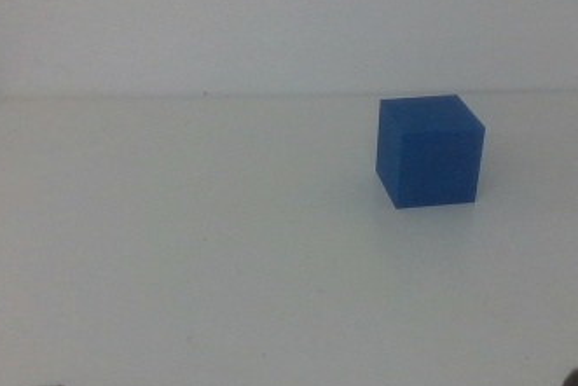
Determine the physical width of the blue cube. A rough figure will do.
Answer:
6 centimeters
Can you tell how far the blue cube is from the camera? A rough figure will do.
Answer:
46 centimeters
